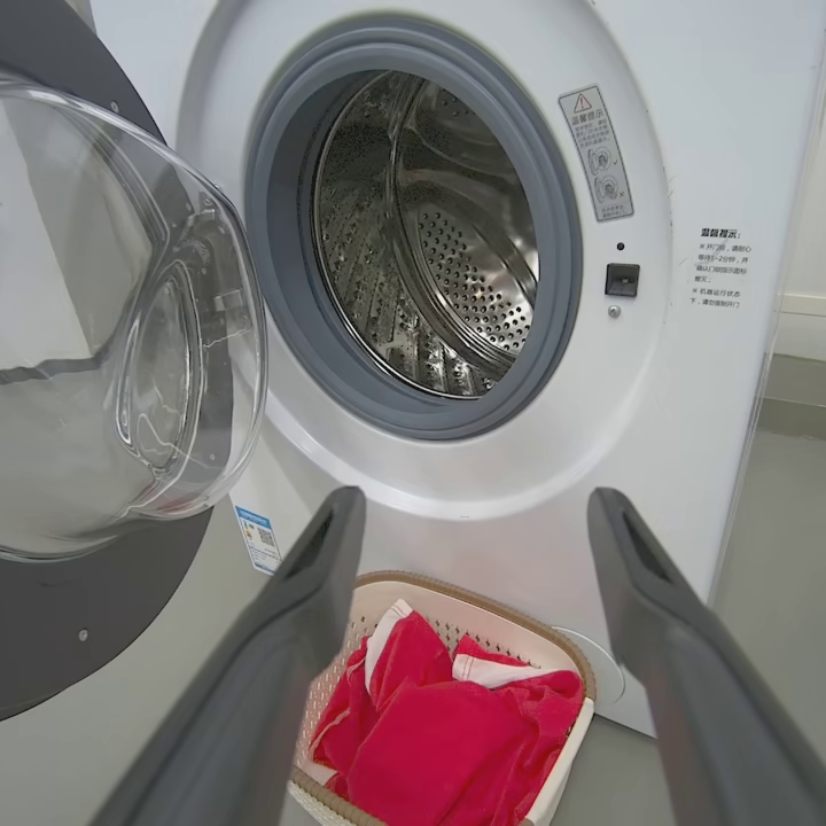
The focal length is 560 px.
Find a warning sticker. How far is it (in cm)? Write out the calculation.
Location: (583, 107)
Edges: (578, 91), (619, 218)
Span in pixels = √((619 - 578)² + (218 - 91)²) = 133 px
Physical span ≈ 8.5 cm
Depth = focal length · physical span / span in pixels = 560 · 8.5 / 133 = 35.8 cm
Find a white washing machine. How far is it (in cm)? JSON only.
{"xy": [497, 288], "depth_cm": 87.6}
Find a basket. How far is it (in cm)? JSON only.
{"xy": [461, 615], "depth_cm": 62.1}
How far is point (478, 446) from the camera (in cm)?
54.7
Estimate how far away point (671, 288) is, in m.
0.373
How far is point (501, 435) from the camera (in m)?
0.528
